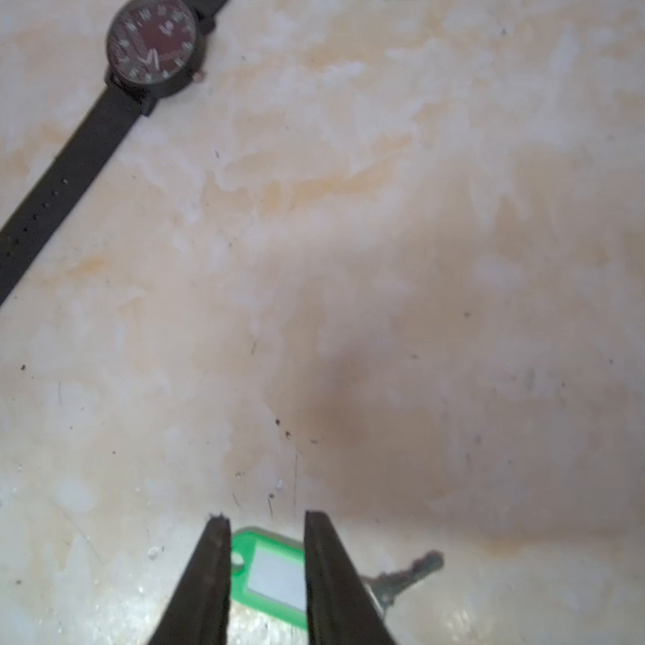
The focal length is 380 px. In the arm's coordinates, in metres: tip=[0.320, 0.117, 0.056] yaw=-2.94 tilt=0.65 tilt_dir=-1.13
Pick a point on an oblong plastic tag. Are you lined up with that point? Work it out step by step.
Oblong plastic tag: at (269, 568)
Going straight down, the gripper lands at: (284, 500)
Gap right in the image ≈ -0.005 m
Gap up in the image ≈ -0.021 m
Image right, in the arm's axes = (cos(yaw), sin(yaw)) = (cos(-2.94), sin(-2.94)) = (-0.980, -0.200)
Image up, in the arm's axes = (-sin(yaw), cos(yaw)) = (0.200, -0.980)
Move = gap right × image right + gap up × image up = -0.005 × (-0.980, -0.200) + (-0.021) × (0.200, -0.980) = (0.001, 0.022) m
Target = tip + move = (0.320, 0.117) + (0.001, 0.022) = (0.321, 0.139) m
Length of the move = √(0.001² + 0.022²) = 0.022 m
Lined up (within 0.02 m)? 0.022 ≥ 0.02, so no
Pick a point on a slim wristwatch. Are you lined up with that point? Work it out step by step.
Slim wristwatch: at (153, 40)
Going straight down, the gripper lands at: (284, 500)
Gap right in the image ≈ -0.050 m
Gap up in the image ≈ 0.167 m
Image right, in the arm's axes = (cos(yaw), sin(yaw)) = (cos(-2.94), sin(-2.94)) = (-0.980, -0.200)
Image up, in the arm's axes = (-sin(yaw), cos(yaw)) = (0.200, -0.980)
Move = gap right × image right + gap up × image up = -0.050 × (-0.980, -0.200) + 0.167 × (0.200, -0.980) = (0.082, -0.154) m
Target = tip + move = (0.320, 0.117) + (0.082, -0.154) = (0.402, -0.037) m
Length of the move = √(0.082² + (-0.154)²) = 0.174 m
Lined up (within 0.02 m)? 0.174 ≥ 0.02, so no
